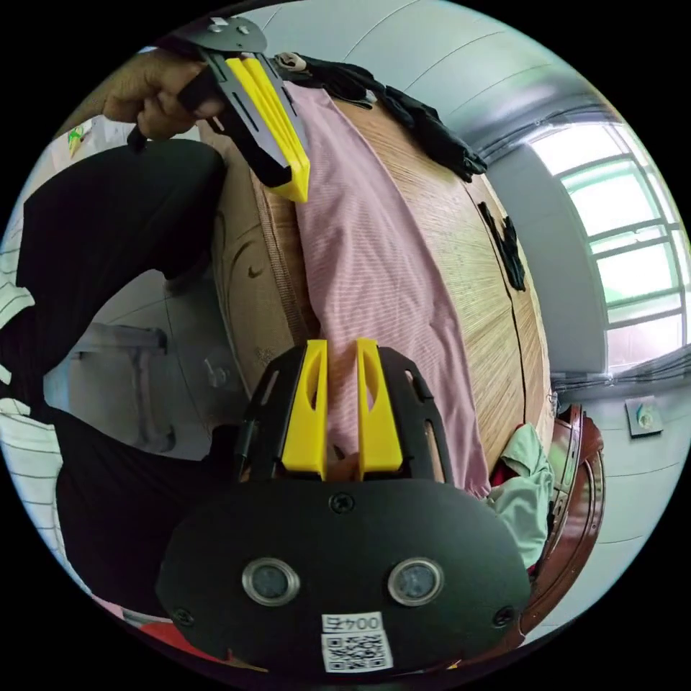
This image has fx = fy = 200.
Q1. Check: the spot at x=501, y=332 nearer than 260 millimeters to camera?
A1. No.

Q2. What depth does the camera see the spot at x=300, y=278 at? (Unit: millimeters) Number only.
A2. 178

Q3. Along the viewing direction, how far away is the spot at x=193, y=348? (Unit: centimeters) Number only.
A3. 56.9

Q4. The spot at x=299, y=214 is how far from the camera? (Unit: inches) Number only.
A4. 6.6

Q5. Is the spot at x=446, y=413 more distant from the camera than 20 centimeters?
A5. Yes.

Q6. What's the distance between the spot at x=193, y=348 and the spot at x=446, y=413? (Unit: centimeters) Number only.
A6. 74.1

